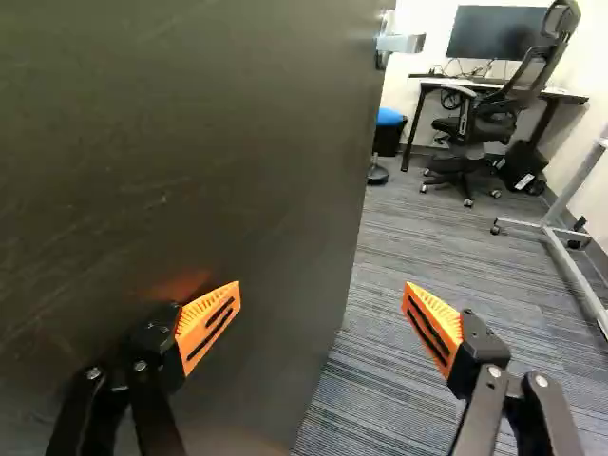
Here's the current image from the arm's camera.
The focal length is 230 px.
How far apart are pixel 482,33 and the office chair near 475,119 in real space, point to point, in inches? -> 34.1 in.
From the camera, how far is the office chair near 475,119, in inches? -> 61.9 in.
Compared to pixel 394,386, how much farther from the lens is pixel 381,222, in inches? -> 32.0 in.
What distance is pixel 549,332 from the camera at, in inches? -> 39.7 in.
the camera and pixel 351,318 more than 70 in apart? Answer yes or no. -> No.
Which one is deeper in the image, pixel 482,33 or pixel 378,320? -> Pixel 482,33.
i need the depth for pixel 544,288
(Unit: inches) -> 47.4 in.
